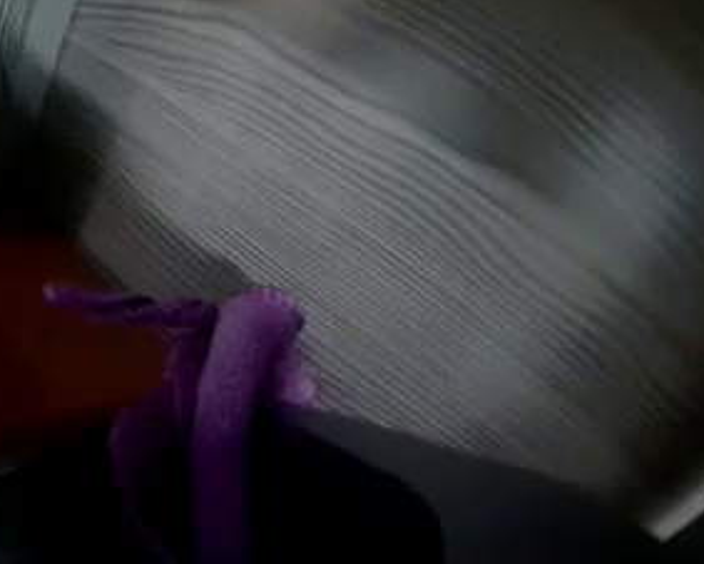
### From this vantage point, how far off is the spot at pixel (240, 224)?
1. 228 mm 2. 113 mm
2. 113 mm

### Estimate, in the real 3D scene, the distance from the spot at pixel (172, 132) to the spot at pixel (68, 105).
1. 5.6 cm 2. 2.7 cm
1. 5.6 cm

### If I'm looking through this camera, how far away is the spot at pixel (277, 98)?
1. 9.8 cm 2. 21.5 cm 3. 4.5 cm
1. 9.8 cm

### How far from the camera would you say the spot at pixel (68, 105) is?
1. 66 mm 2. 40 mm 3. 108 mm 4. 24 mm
3. 108 mm

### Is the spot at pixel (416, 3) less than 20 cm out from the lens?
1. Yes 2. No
1. Yes

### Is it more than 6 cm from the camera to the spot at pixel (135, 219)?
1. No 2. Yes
2. Yes

